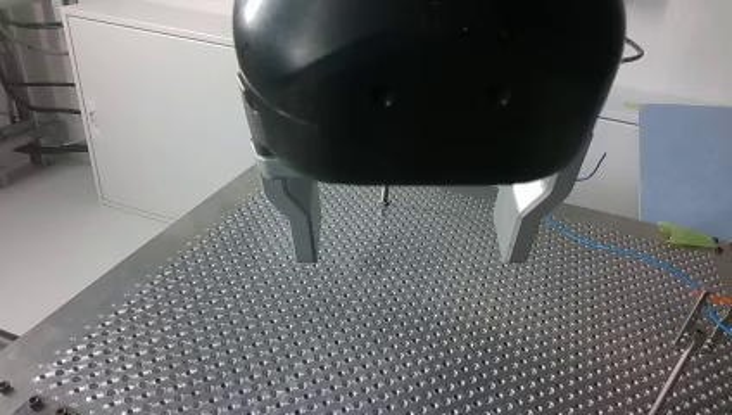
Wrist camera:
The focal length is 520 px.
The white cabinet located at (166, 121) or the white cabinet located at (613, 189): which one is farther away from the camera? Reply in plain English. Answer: Looking at the white cabinet located at (166, 121) and the white cabinet located at (613, 189), the one further back is the white cabinet located at (166, 121).
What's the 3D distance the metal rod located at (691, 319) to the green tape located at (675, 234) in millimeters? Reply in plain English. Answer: The distance of the metal rod located at (691, 319) from the green tape located at (675, 234) is about 451mm.
